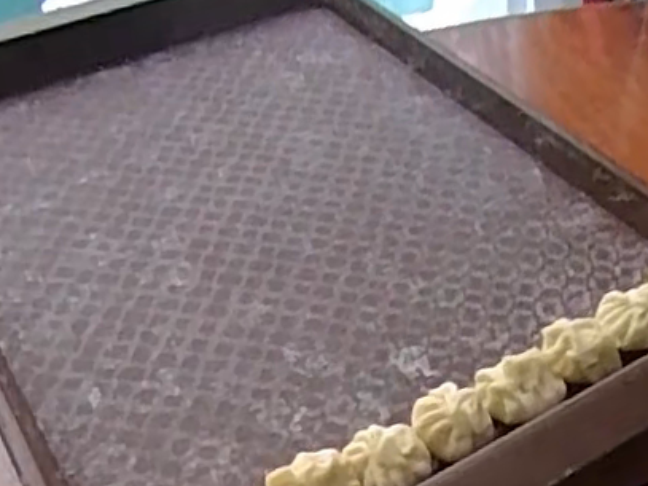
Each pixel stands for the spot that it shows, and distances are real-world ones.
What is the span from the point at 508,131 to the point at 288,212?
13.2 cm

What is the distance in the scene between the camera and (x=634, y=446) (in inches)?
12.28

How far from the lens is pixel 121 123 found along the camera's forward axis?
52.9cm

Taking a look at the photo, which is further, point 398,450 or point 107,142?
point 107,142

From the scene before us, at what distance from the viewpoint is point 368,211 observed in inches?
18.08

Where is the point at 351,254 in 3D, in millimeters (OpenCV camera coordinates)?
(13, 5, 433)

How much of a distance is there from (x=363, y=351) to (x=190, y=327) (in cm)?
7.5

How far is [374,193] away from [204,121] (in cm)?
11.8

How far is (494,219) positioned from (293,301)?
11.1cm

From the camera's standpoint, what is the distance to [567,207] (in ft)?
1.494

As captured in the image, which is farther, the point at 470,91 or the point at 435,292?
the point at 470,91

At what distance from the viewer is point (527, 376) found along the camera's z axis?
0.348m

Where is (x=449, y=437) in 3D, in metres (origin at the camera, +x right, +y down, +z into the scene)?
(0.045, 0.070, 0.329)

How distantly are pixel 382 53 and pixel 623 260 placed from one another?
0.731ft

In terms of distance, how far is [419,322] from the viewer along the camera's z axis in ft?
1.302

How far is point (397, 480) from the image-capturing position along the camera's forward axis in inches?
12.60

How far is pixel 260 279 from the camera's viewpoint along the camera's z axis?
422 millimetres

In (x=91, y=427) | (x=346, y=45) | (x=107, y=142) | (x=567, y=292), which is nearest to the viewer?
(x=91, y=427)

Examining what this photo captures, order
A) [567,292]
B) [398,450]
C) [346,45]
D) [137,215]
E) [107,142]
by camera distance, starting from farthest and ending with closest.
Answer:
1. [346,45]
2. [107,142]
3. [137,215]
4. [567,292]
5. [398,450]

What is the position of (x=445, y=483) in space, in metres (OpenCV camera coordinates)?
(0.040, 0.079, 0.301)

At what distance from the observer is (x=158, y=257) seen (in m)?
0.435

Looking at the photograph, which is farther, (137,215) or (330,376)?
(137,215)

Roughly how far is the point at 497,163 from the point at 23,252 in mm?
242
